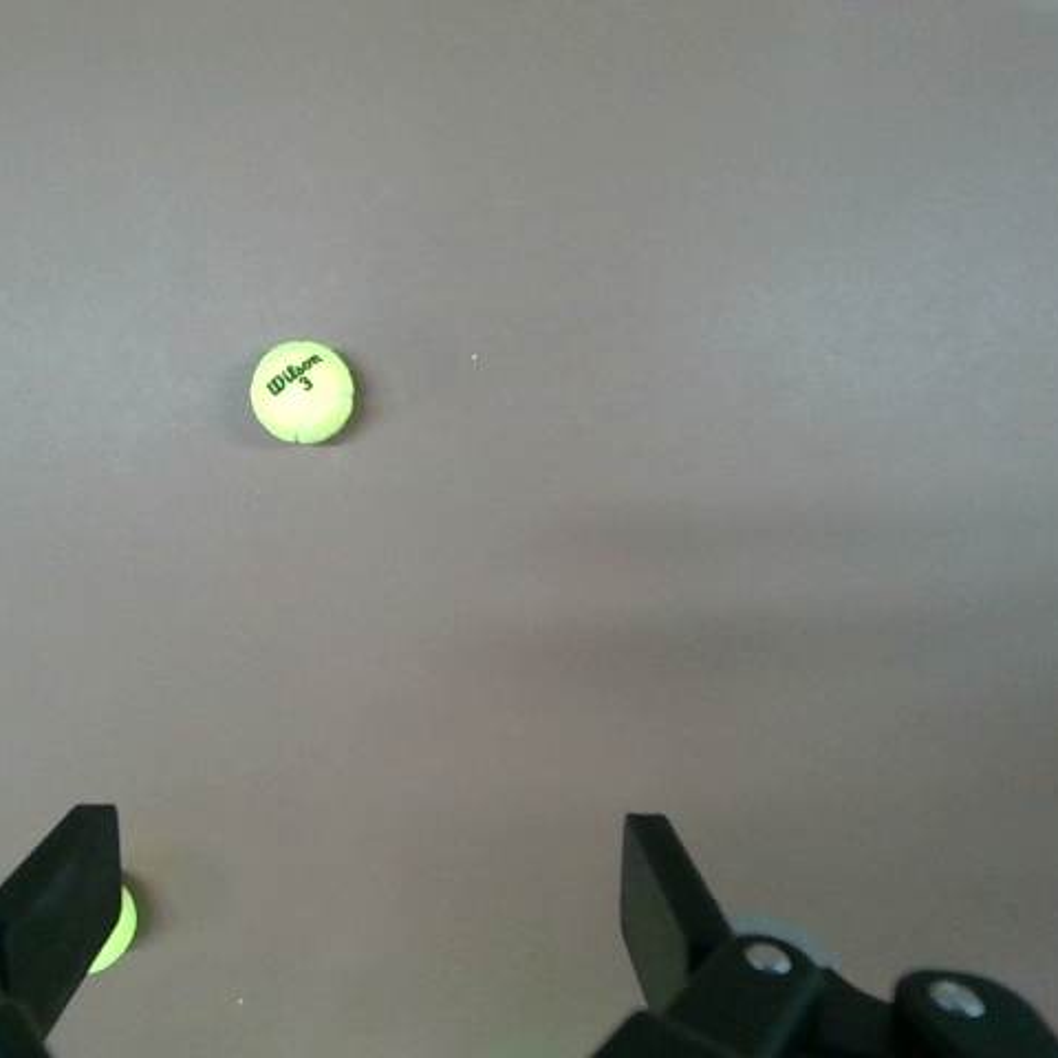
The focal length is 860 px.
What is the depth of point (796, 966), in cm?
10.1
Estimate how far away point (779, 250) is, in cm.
60.6
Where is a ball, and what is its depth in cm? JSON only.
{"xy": [303, 386], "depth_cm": 55.2}
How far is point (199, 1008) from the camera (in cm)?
66.9
